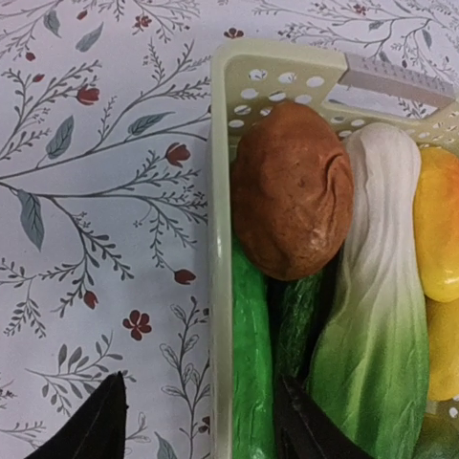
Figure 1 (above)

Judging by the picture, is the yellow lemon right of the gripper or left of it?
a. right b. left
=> a. right
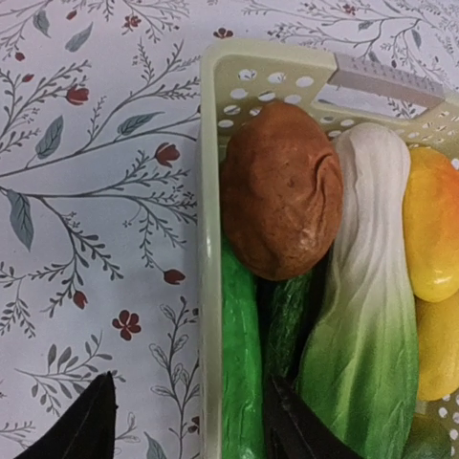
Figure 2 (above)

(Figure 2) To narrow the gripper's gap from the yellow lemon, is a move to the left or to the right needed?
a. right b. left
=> a. right
